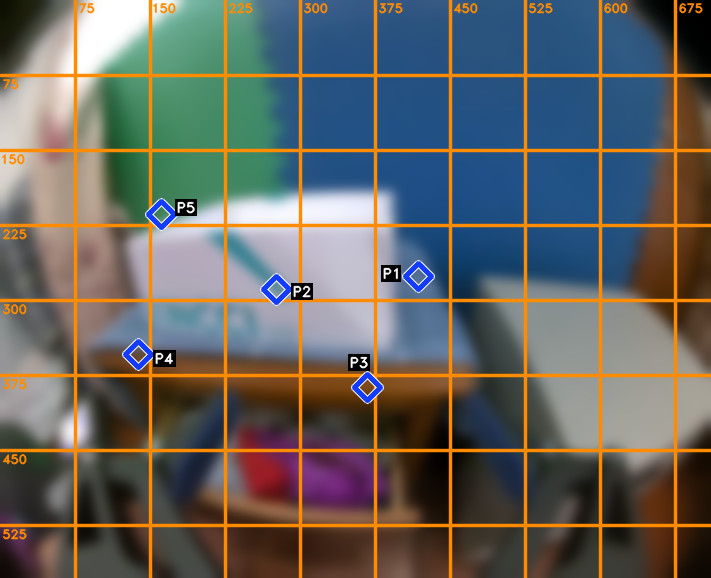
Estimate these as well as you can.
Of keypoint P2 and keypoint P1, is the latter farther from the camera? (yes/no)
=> Yes.
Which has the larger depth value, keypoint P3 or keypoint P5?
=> Keypoint P5.
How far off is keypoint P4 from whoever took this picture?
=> ~24.5 centimeters.
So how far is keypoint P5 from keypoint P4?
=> ~61.5 centimeters.
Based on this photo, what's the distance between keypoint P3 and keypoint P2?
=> ~11.4 centimeters.
